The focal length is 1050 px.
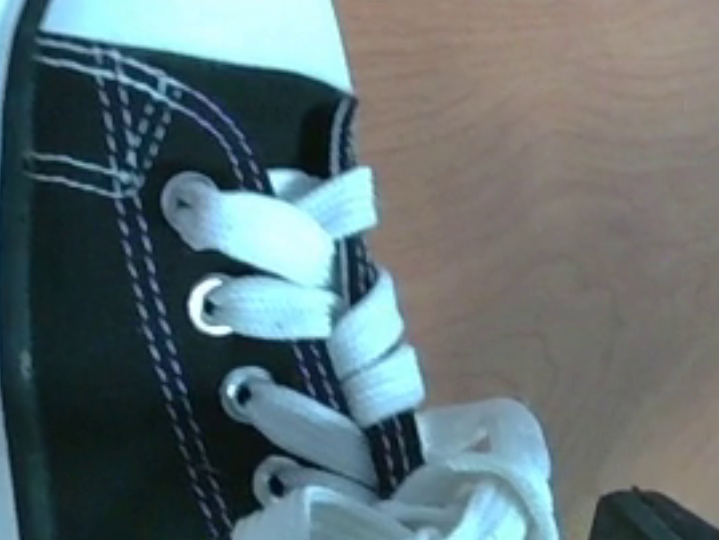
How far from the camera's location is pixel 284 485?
172mm

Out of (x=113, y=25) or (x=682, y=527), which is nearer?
(x=682, y=527)

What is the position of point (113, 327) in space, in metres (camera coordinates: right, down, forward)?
(-0.037, 0.009, 0.156)

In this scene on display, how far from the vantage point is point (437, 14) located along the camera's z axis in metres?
0.321

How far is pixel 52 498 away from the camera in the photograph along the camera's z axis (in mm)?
146

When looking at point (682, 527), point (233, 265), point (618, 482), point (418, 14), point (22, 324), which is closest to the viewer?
point (682, 527)

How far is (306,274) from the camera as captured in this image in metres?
0.169

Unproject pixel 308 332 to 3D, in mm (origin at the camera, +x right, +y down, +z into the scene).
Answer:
(-9, 10, 170)

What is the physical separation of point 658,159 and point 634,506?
14.99 inches

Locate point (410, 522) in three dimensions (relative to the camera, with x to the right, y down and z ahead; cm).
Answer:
(0.7, 3.6, 15.7)

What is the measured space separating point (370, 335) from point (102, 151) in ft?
0.173

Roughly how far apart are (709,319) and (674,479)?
91 millimetres

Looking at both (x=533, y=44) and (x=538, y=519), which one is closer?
(x=538, y=519)

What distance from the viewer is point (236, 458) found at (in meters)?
0.172

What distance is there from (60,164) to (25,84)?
1.3 centimetres

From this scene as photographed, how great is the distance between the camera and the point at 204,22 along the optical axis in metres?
0.168

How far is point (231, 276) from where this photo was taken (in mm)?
168

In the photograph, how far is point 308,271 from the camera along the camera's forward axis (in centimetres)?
16.9

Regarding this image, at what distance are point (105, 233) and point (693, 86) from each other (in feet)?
1.367

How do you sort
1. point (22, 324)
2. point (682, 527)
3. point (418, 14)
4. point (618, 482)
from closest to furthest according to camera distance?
point (682, 527), point (22, 324), point (418, 14), point (618, 482)

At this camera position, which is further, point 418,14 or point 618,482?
point 618,482

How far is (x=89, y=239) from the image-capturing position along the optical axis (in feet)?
0.502

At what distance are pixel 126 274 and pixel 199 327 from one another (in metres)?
0.016
